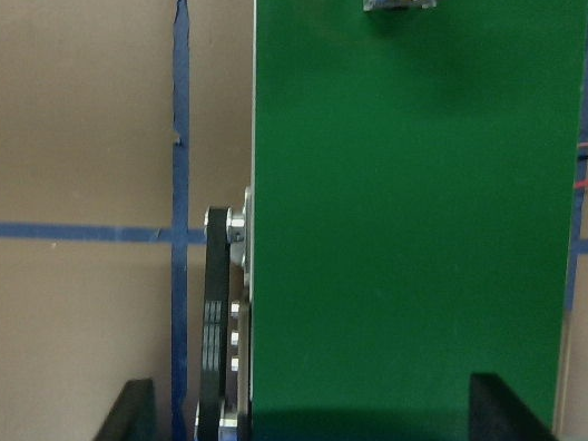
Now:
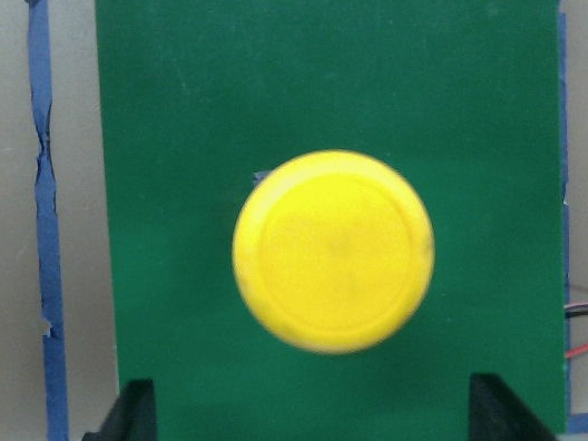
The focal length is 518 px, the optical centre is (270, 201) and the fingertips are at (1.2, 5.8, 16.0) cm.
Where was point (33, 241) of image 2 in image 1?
[170, 69]
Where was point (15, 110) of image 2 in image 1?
out of view
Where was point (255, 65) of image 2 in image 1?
out of view
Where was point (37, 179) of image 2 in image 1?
[175, 19]
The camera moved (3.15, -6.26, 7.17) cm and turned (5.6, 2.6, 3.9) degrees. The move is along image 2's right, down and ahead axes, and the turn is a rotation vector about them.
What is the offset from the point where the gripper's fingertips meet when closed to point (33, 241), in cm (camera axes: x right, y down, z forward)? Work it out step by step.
In image 1: (170, 69)
Lens distortion: small
With the camera's turn undone = (170, 69) rotated by (-5.6, -2.6, -3.9) degrees = (141, 128)
Shift in y = 128 − 241 = -113 px
Pixels from centre = 128 − 201 = -73 px
Depth = (focal length × move down − pixels from centre × move ahead) ÷ shift = (518 × (-6.26) − (-73) × 7.17) ÷ (-113) = (-3242.68 − (-523.41)) ÷ (-113) = -2719.27 ÷ (-113) = 24.1 cm
Right of the camera = (x − centre x) × depth ÷ focal length = (33 − 270) × 24.1 ÷ 518 = -11.0 cm
Down from the camera = (y − centre y) × depth ÷ focal length = (241 − 201) × 24.1 ÷ 518 = 1.9 cm
Offset = (right, down, depth) − fingertips = (-11.0, 1.9, 24.1) − (1.2, 5.8, 16.0) = (-12.2, -3.9, 8.1) cm
Would the fingertips close on that exact spot? no
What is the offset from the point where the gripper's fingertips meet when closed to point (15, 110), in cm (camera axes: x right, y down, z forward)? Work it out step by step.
In image 1: out of view, so can't triangulate
Depth by eye ≈ 23.8 cm
Right of the camera = (x − centre x) × depth ÷ focal length = (15 − 270) × 23.8 ÷ 518 = -11.7 cm
Down from the camera = (y − centre y) × depth ÷ focal length = (110 − 201) × 23.8 ÷ 518 = -4.2 cm
Offset = (right, down, depth) − fingertips = (-11.7, -4.2, 23.8) − (1.2, 5.8, 16.0) = (-12.9, -10.0, 7.8) cm
Would the fingertips close on that exact spot? no
